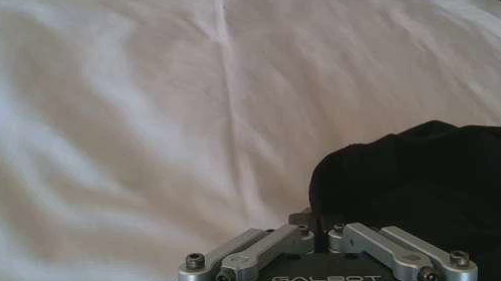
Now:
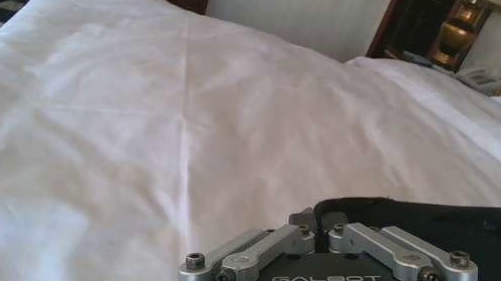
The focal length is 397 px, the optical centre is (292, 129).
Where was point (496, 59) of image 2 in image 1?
out of view
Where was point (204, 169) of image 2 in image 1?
[237, 13]
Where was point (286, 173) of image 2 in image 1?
[315, 30]
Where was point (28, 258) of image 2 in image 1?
[88, 42]
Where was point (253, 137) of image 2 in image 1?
[282, 4]
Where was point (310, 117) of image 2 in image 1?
[336, 0]
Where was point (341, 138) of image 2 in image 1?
[368, 17]
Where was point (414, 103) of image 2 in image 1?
[440, 9]
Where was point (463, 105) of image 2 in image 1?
[492, 8]
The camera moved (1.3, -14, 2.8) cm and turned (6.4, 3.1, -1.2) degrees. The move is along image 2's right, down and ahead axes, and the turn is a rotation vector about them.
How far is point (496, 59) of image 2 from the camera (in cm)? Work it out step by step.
Same point in image 1: out of view, so can't triangulate
Depth ~ 230.1 cm
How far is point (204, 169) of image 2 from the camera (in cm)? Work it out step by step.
Same point in image 1: (237, 13)
Lens distortion: small
Corrected for the turn = (237, 13) rotated by (-6.4, -3.1, 1.2) degrees = (219, 58)
Disparity in y = 58 - 169 = -111 px
Pixels from centre = 58 - 129 = -71 px
Depth = (focal length * move down - pixels from centre * move ahead) / disparity = (397 * (-14) - (-71) * 2.8) / (-111) = (-5558 - (-198.8)) / (-111) = -5359.2 / (-111) = 48.3 cm
